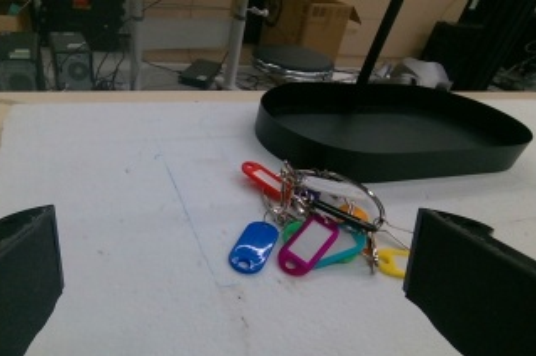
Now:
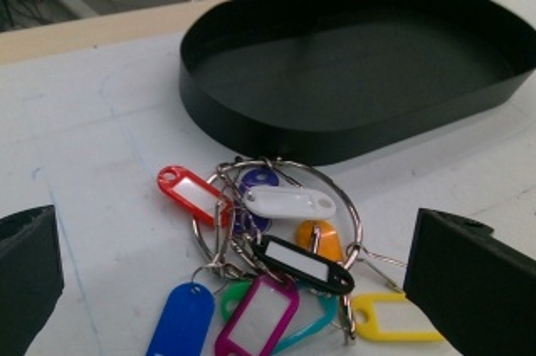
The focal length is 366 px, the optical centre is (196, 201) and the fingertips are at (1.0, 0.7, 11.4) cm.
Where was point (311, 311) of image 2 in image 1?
[346, 242]
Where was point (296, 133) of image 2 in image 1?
[339, 151]
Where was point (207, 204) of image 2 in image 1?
[274, 184]
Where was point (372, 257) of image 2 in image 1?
[392, 229]
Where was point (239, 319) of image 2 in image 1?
[295, 240]
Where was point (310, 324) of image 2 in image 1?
[344, 251]
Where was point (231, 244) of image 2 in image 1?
[290, 204]
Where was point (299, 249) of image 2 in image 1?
[340, 210]
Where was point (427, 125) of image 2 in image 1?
[440, 172]
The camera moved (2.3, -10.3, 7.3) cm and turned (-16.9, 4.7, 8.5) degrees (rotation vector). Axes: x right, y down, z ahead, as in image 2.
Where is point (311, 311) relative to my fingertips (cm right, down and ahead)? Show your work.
In image 1: (346, 242)
Lens distortion: small
Without the rotation = (346, 242) rotated by (16.9, -4.7, -8.5) degrees = (311, 113)
Disparity in y = 113 - 311 = -198 px
Pixels from centre = 113 - 201 = -88 px
Depth = (focal length * move down - pixels from centre * move ahead) / disparity = (366 * (-10.3) - (-88) * 7.3) / (-198) = (-3769.8 - (-642.4)) / (-198) = -3127.4 / (-198) = 15.8 cm
Right of the camera = (x - centre x) * depth / focal length = (311 - 196) * 15.8 / 366 = 5.0 cm
Down from the camera = (y - centre y) * depth / focal length = (311 - 201) * 15.8 / 366 = 4.7 cm
Offset = (right, down, depth) - fingertips = (5.0, 4.7, 15.8) - (1.0, 0.7, 11.4) = (4.0, 4.0, 4.4) cm
If I closed now, would that point be between the fingertips? no
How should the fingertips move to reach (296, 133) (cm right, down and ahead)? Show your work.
In image 1: (339, 151)
Lens distortion: small
Without the rotation = (339, 151) rotated by (16.9, -4.7, -8.5) degrees = (300, 16)
Disparity in y = 16 - 133 = -117 px
Pixels from centre = 16 - 201 = -185 px
Depth = (focal length * move down - pixels from centre * move ahead) / disparity = (366 * (-10.3) - (-185) * 7.3) / (-117) = (-3769.8 - (-1350.5)) / (-117) = -2419.3 / (-117) = 20.7 cm
Right of the camera = (x - centre x) * depth / focal length = (296 - 196) * 20.7 / 366 = 5.7 cm
Down from the camera = (y - centre y) * depth / focal length = (133 - 201) * 20.7 / 366 = -3.8 cm
Offset = (right, down, depth) - fingertips = (5.7, -3.8, 20.7) - (1.0, 0.7, 11.4) = (4.7, -4.5, 9.3) cm
If I closed now, would that point be between the fingertips? no
